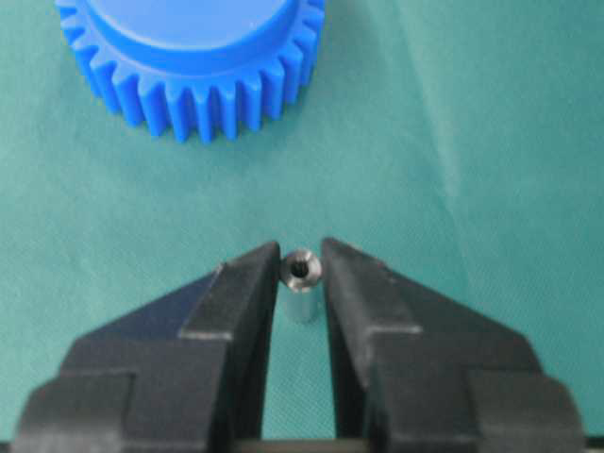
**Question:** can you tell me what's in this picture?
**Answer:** a dark two-fingered gripper is reaching toward a small silver cylinder on a green surface, with a blue toothed gear near the top.

**Question:** What distance is pixel [566, 172] from the camera at?
**Answer:** 7.8in

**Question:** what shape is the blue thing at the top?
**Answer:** it's round with teeth around its edge, like a gear.

**Question:** What distance separates pixel [595, 211] from the camera?
**Answer:** 7.6in

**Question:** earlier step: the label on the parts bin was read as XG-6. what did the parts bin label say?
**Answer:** it said XG-6.

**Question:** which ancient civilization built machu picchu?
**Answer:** the inca built machu picchu in the 15th century.

**Question:** Tell me which of the silver shaft at [300, 284] and pixel [64, 205] sits nearer to the lens.
**Answer:** the silver shaft at [300, 284]

